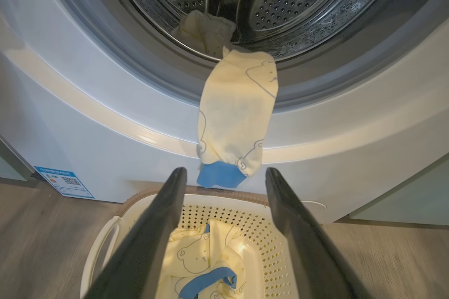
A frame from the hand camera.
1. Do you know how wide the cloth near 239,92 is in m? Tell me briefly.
A gripper closing on the cloth near 239,92 needs an opening of about 0.076 m.
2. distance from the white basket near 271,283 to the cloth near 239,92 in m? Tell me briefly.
The straight-line distance between the white basket near 271,283 and the cloth near 239,92 is 0.349 m.
